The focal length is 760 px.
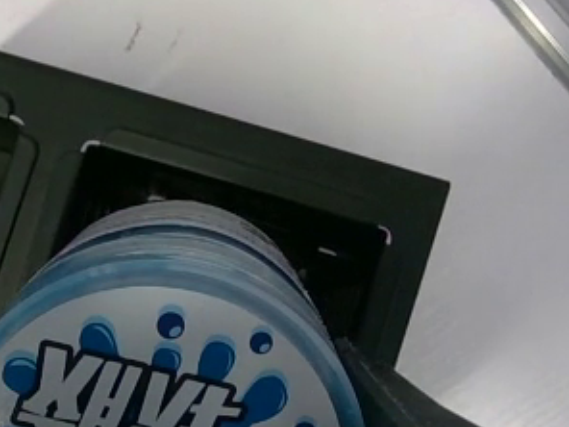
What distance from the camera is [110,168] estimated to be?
189mm

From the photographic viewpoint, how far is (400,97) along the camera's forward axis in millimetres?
315

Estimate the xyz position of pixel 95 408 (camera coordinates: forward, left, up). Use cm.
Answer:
(10.5, 2.7, -2.8)

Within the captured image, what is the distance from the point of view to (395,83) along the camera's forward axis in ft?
1.036

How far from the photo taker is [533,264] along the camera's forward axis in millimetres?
311

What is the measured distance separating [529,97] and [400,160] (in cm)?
5.7

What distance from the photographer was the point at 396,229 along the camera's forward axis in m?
0.178

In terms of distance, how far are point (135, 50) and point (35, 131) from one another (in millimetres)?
144

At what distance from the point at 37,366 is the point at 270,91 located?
0.224 m

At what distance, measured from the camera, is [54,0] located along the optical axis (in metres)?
0.313

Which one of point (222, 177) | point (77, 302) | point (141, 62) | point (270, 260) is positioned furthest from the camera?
point (141, 62)

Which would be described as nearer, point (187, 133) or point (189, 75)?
point (187, 133)

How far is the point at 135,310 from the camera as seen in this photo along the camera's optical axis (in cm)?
10.3

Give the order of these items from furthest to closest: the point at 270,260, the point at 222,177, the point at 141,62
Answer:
1. the point at 141,62
2. the point at 222,177
3. the point at 270,260

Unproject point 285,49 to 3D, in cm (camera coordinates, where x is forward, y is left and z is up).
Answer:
(31.5, 0.0, 6.7)

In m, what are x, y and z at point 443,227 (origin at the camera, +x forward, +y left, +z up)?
(0.311, -0.062, -0.006)

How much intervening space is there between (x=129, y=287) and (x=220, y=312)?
0.043 feet

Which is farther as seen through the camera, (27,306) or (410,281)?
(410,281)

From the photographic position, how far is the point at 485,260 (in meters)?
0.310

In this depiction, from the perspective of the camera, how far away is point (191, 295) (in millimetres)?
103

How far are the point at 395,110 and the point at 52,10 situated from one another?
148mm

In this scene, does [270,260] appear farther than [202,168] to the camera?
No
